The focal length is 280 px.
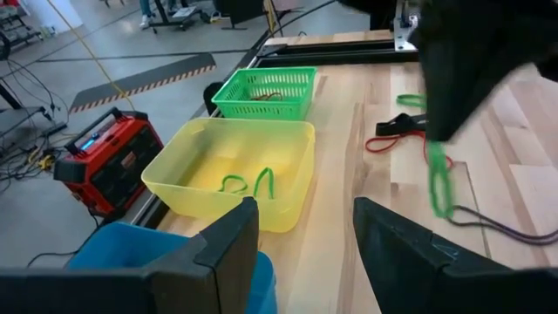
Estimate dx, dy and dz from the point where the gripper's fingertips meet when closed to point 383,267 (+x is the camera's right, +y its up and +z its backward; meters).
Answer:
(0.020, -0.012, 0.028)

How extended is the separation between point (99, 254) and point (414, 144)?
0.389m

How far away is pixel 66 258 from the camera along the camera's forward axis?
4.594ft

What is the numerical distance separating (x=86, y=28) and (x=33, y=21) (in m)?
0.753

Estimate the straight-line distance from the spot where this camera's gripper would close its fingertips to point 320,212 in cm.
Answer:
22.2

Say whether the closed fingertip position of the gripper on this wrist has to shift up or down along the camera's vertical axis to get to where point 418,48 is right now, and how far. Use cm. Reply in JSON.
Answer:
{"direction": "up", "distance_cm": 9.5}

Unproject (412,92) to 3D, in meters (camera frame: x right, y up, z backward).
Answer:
(0.219, 0.111, -0.469)

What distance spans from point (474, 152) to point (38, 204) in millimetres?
2272

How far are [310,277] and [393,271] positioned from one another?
0.212m

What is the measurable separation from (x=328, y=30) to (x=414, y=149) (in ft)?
9.127

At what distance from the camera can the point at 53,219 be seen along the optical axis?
5.337 feet

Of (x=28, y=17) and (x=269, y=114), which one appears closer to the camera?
(x=269, y=114)

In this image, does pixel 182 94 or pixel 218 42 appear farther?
pixel 218 42

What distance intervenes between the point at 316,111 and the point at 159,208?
0.284 meters

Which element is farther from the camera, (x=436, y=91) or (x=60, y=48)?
(x=60, y=48)

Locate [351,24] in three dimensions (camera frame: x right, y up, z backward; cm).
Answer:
(70.1, 134.5, -280.6)

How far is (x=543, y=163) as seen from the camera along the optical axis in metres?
0.321

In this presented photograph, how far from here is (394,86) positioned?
49.3cm

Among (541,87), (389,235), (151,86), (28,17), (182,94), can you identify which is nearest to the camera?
(389,235)

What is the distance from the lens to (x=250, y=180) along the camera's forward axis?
1.235 ft

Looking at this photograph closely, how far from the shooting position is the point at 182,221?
34.9 cm

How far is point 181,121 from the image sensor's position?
2184mm

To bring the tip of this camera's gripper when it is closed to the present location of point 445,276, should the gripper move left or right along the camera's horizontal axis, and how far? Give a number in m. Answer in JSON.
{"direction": "right", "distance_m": 0.022}

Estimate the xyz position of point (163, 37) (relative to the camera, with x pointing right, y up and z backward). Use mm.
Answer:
(-1652, 1713, -3923)

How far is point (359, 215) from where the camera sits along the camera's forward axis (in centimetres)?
9.8

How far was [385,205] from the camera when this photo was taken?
316 millimetres

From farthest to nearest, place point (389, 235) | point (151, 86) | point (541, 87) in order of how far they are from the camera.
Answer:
1. point (151, 86)
2. point (541, 87)
3. point (389, 235)
